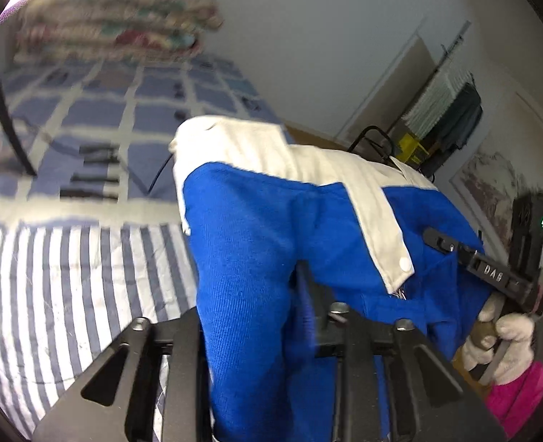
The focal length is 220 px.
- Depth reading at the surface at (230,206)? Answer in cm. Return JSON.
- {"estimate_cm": 10.6}
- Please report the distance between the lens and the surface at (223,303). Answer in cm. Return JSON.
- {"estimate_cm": 7.7}
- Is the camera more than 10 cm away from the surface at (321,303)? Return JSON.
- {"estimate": false}
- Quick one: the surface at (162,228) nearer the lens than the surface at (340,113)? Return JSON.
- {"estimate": true}
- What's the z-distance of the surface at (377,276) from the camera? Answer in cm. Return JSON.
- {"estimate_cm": 13.9}
